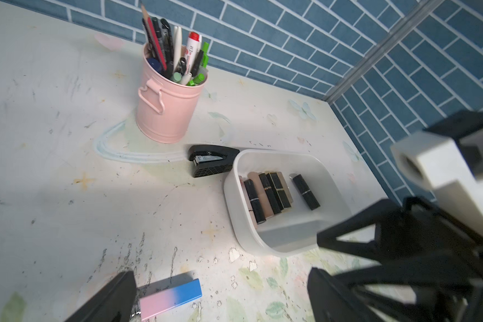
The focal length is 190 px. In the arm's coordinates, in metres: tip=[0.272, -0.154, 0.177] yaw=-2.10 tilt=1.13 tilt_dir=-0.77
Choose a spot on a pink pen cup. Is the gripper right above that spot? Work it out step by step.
Pink pen cup: at (169, 100)
Where the gripper would land: (159, 291)
Gap right in the picture ≈ -0.040 m, ignoring height (the point only appears right of the landing spot because of the viewpoint)
Gap up in the picture ≈ 0.205 m
Picture right, in the arm's axes = (cos(yaw), sin(yaw)) = (cos(-2.10), sin(-2.10)) = (-0.505, -0.863)
Picture up, in the arm's axes = (-sin(yaw), cos(yaw)) = (0.863, -0.505)
Move = gap right * picture right + gap up * picture up = -0.040 * (-0.505, -0.863) + 0.205 * (0.863, -0.505) = (0.197, -0.069) m
Target = tip + move = (0.272, -0.154) + (0.197, -0.069) = (0.469, -0.223) m
Distance to move = sqrt(0.197^2 + (-0.069)^2) = 0.209 m
Lined up (within 0.02 m)? 0.209 >= 0.02, so no
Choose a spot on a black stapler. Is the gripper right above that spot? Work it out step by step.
Black stapler: at (213, 158)
Where the gripper would land: (159, 291)
Gap right in the picture ≈ 0.056 m
Gap up in the picture ≈ 0.187 m
Picture right, in the arm's axes = (cos(yaw), sin(yaw)) = (cos(-2.10), sin(-2.10)) = (-0.505, -0.863)
Picture up, in the arm's axes = (-sin(yaw), cos(yaw)) = (0.863, -0.505)
Move = gap right * picture right + gap up * picture up = 0.056 * (-0.505, -0.863) + 0.187 * (0.863, -0.505) = (0.133, -0.143) m
Target = tip + move = (0.272, -0.154) + (0.133, -0.143) = (0.405, -0.297) m
Distance to move = sqrt(0.133^2 + (-0.143)^2) = 0.195 m
Lined up (within 0.02 m)? 0.195 >= 0.02, so no
